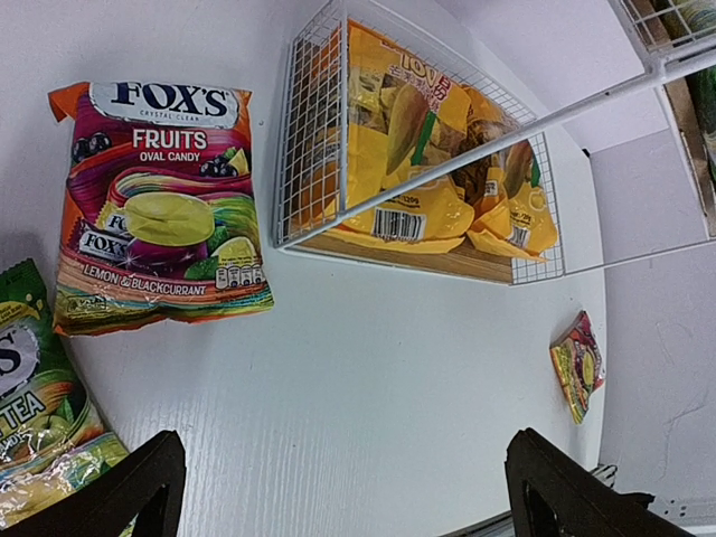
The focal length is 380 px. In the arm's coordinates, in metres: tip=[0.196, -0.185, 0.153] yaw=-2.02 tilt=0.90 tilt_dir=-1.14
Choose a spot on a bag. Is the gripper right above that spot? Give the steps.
Bag: pixel (160, 226)
Spot straight below the gripper: (189, 390)
Gap right in the image ~ -0.030 m
Gap up in the image ~ 0.091 m
Image right, in the arm's axes = (cos(yaw), sin(yaw)) = (cos(-2.02), sin(-2.02)) = (-0.434, -0.901)
Image up, in the arm's axes = (-sin(yaw), cos(yaw)) = (0.901, -0.434)
Move = gap right * image right + gap up * image up = -0.030 * (-0.434, -0.901) + 0.091 * (0.901, -0.434) = (0.095, -0.012) m
Target = tip + move = (0.196, -0.185) + (0.095, -0.012) = (0.291, -0.197) m
Distance to move = sqrt(0.095**2 + (-0.012)**2) = 0.096 m
Lined up (within 0.02 m)? 0.096 >= 0.02, so no
